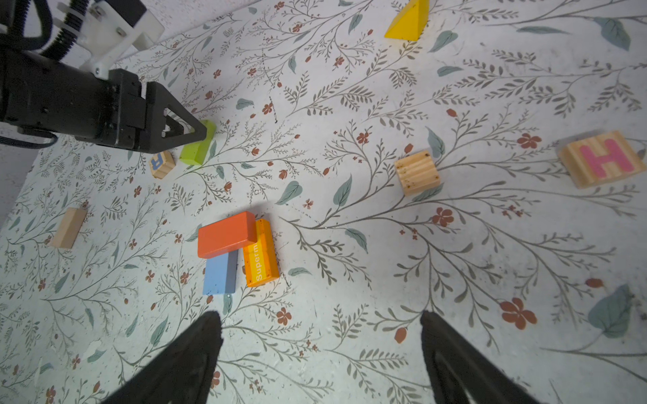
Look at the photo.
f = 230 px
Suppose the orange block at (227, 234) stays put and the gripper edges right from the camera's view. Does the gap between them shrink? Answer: no
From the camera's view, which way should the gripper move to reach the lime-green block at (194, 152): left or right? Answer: left
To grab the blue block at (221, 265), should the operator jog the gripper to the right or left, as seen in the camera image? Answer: left
